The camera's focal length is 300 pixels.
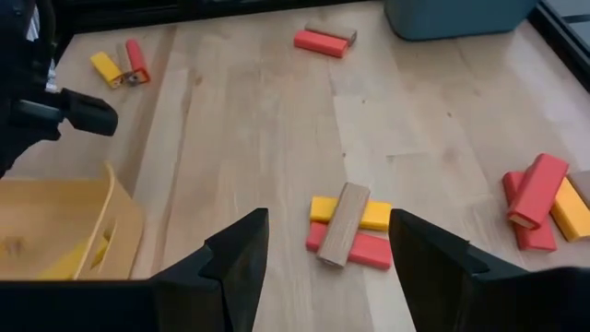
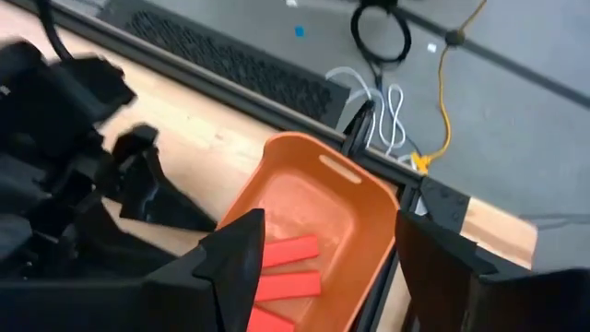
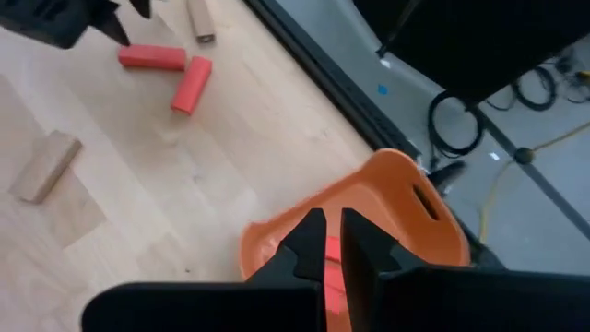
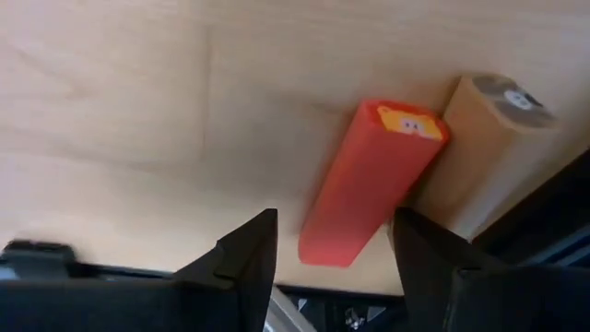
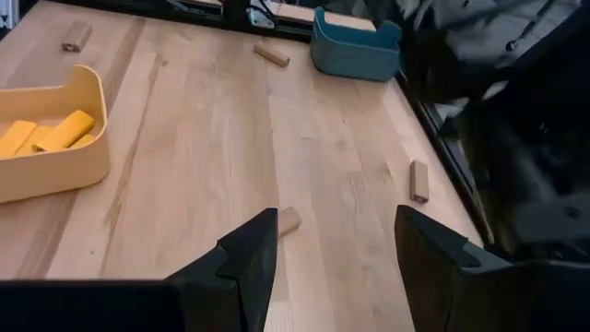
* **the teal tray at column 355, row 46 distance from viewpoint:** 569mm
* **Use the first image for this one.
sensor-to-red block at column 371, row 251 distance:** 260mm
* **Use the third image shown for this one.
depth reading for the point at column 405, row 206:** 347mm
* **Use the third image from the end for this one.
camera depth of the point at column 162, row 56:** 366mm
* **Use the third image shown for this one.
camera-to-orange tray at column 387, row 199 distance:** 365mm
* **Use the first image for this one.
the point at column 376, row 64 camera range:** 409mm
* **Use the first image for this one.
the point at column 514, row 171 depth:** 305mm
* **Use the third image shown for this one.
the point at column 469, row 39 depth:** 1241mm
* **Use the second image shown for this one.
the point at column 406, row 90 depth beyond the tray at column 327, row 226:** 1053mm
